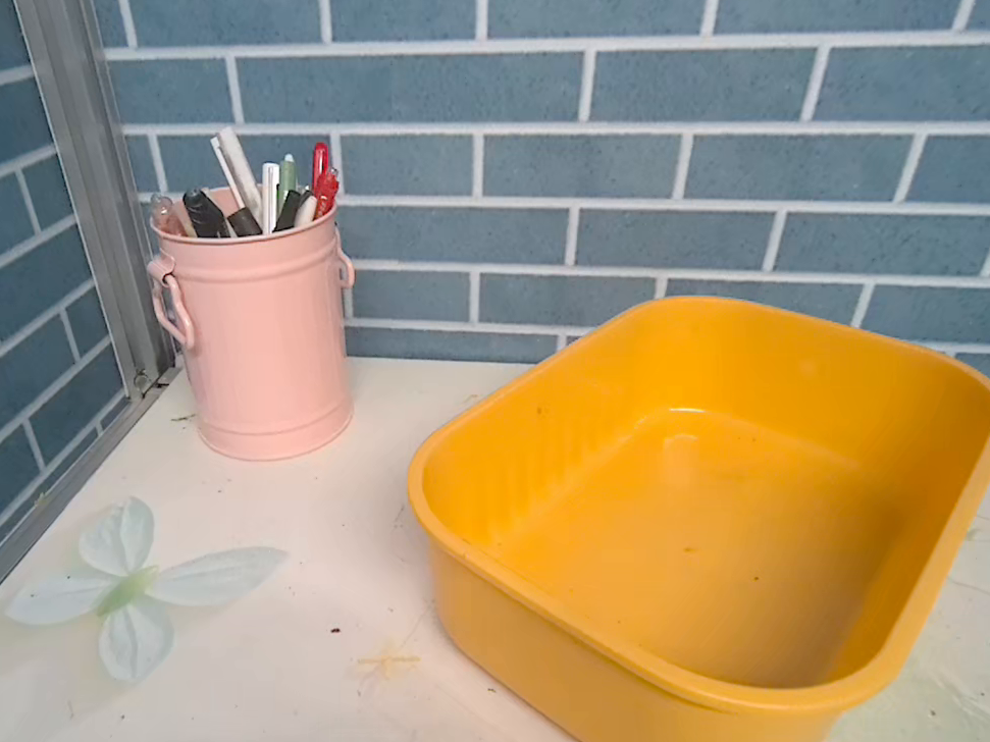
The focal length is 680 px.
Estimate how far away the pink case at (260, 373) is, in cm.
34.6
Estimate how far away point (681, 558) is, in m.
0.309
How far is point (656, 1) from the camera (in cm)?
37.5
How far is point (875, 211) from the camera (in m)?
0.409
